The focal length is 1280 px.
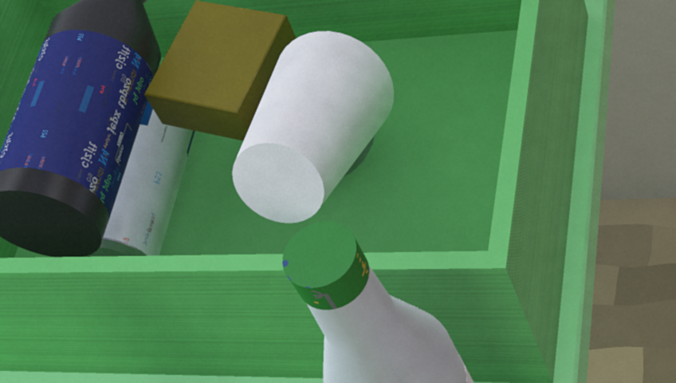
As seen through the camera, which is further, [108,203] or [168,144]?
[168,144]

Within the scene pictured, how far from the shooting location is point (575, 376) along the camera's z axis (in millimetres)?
683

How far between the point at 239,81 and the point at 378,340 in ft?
0.87

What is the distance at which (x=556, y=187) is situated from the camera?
0.71 meters

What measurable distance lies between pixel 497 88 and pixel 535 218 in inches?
6.78

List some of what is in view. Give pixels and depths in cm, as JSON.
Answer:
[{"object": "box", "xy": [218, 69], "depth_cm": 75.0}]

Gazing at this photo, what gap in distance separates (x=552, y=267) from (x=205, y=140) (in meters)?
0.28

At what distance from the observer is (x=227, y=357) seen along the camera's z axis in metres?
0.73

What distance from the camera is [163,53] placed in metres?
0.92

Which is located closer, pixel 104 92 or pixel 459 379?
pixel 459 379

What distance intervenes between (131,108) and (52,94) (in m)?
0.05

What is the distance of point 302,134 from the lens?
25.55 inches

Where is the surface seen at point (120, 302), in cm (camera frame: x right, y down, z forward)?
(-11.8, 6.0, 69.5)

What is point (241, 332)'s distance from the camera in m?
0.70

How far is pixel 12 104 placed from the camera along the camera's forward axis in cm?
86.1

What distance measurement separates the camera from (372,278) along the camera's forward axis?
504 mm

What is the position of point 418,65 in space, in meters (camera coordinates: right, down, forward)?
(0.053, -0.083, 0.841)

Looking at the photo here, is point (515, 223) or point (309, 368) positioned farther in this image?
point (309, 368)
